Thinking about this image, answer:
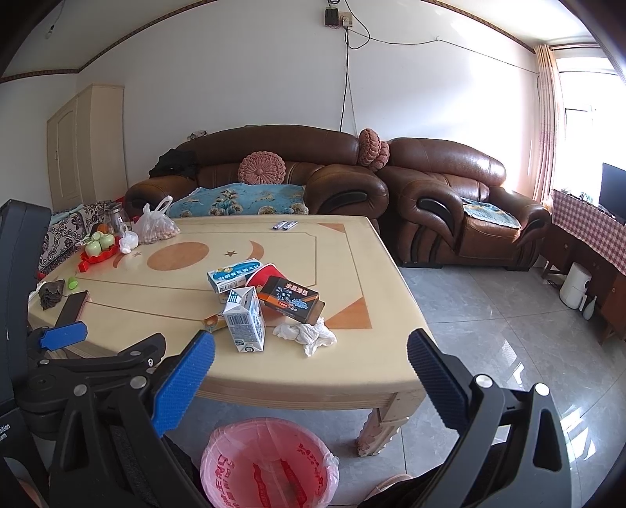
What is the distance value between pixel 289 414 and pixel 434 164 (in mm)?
2020

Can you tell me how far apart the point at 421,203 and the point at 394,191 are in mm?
191

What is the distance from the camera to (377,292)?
503 millimetres

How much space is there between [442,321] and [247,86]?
2.37 m

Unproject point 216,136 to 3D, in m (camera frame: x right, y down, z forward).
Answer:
(-0.799, -1.096, 1.751)

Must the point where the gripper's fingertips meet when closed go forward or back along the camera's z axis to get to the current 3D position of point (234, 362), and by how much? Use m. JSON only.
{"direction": "forward", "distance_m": 0.204}

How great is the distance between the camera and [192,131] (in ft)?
6.22

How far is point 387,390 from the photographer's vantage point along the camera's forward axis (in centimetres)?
30.7

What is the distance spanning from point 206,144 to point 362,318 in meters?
1.99

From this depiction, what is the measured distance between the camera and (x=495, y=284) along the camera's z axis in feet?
4.32

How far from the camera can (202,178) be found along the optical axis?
1772 millimetres

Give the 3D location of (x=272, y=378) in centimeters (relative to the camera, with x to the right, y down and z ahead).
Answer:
(-5.3, 16.3, 31.3)

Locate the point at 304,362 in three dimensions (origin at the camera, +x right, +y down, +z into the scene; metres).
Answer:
(-0.008, 0.148, 0.341)

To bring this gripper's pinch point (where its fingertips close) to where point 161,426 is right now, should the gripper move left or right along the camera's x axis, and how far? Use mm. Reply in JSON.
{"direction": "left", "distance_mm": 55}

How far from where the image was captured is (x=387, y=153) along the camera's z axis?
5.702ft

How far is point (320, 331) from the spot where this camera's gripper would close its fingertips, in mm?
244

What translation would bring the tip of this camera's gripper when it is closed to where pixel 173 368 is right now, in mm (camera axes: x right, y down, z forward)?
(-56, 5, -50)

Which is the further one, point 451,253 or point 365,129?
point 365,129

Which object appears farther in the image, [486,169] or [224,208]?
[486,169]

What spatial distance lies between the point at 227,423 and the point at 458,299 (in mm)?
1302

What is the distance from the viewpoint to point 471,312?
3.561ft

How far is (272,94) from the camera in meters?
1.74

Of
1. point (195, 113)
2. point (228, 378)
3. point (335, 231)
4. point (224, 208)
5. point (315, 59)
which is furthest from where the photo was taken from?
point (195, 113)

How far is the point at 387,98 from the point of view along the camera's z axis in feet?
5.61

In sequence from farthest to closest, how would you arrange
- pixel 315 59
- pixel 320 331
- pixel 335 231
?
1. pixel 315 59
2. pixel 335 231
3. pixel 320 331

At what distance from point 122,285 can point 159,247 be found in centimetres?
24.1
